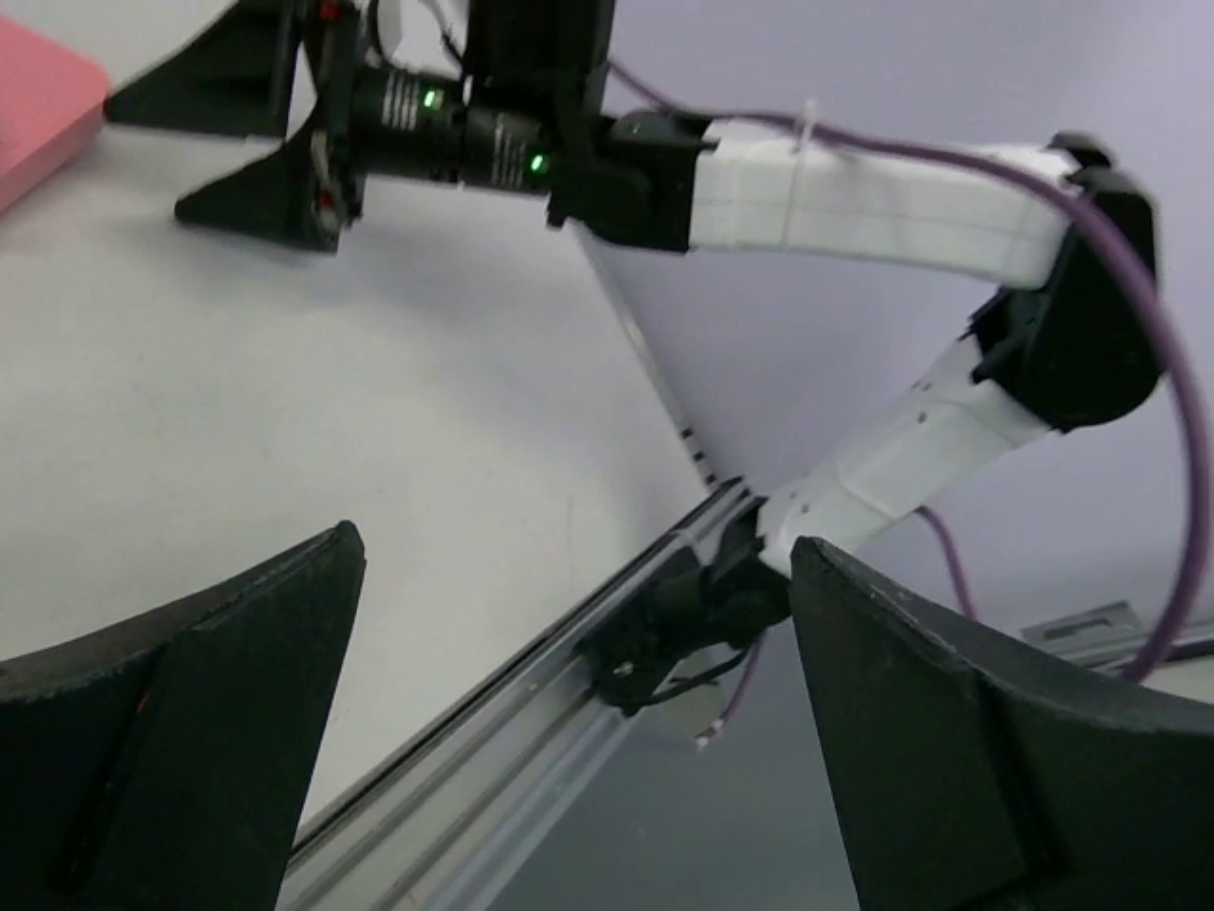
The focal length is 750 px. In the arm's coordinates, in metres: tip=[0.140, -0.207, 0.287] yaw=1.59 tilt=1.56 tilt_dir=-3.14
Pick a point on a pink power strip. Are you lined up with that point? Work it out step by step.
Pink power strip: pixel (52, 93)
Spot straight below the gripper: (65, 784)
Gap right in the picture ≈ -0.145 m
Gap up in the picture ≈ 0.286 m
Picture right, in the arm's axes = (cos(yaw), sin(yaw)) = (cos(1.59), sin(1.59)) = (-0.019, 1.000)
Picture up, in the arm's axes = (-sin(yaw), cos(yaw)) = (-1.000, -0.019)
Move = gap right * picture right + gap up * picture up = -0.145 * (-0.019, 1.000) + 0.286 * (-1.000, -0.019) = (-0.283, -0.150) m
New position = tip + move = (0.140, -0.207) + (-0.283, -0.150) = (-0.143, -0.357) m
Length of the move = sqrt((-0.283)^2 + (-0.150)^2) = 0.320 m
Lined up (within 0.02 m)? 0.320 >= 0.02, so no
